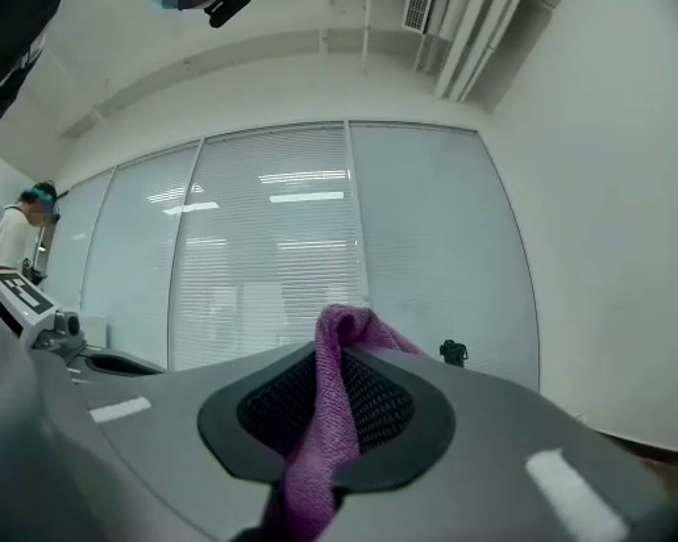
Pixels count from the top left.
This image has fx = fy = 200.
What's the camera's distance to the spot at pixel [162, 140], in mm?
The depth is 1107 mm.
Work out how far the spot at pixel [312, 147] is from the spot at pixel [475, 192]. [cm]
approx 107.9 cm
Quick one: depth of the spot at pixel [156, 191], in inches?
The camera is 41.4 in from the spot at pixel [156, 191].
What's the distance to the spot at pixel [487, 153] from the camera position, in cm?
The depth is 112.3 cm.
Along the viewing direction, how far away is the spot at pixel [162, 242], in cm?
It's about 99.8 cm away.
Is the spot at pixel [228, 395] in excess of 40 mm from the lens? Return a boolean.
true
